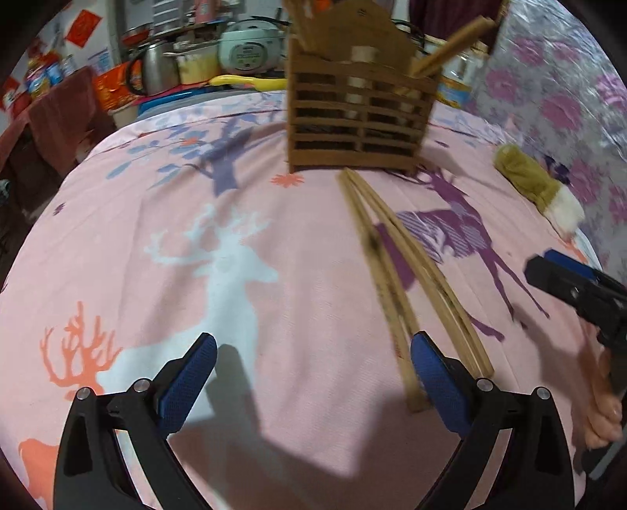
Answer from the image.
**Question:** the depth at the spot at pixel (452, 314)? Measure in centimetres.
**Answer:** It's roughly 14.3 centimetres from the lens.

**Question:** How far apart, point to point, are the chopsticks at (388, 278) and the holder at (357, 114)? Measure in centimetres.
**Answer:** I'd say 15.3 centimetres.

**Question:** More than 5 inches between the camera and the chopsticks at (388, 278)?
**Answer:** yep

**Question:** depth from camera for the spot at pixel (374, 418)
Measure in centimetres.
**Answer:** Looks like 10.4 centimetres.

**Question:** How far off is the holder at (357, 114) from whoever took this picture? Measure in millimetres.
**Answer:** 189 millimetres from the camera.

